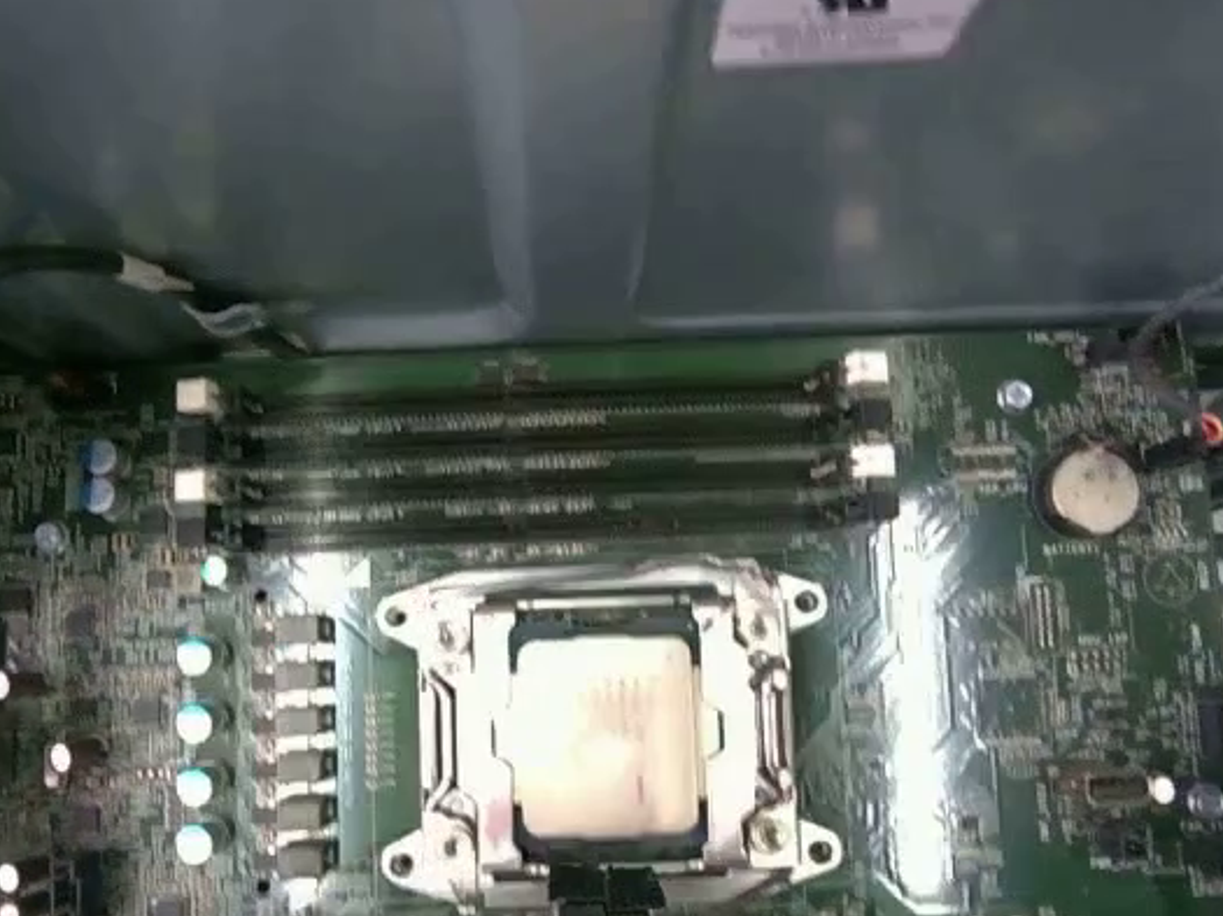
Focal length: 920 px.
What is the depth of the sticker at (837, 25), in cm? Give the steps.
Actual size ≈ 3.1 cm
Edge pixels: (718, 25), (963, 25)
Size in pixels = 963 − 718 = 245 px
Depth = focal length × actual size / size in pixels = 920 × 3.1 / 245 = 11.6 cm
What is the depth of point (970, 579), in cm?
21.5
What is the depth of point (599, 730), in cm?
20.5
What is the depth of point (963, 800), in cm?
21.0
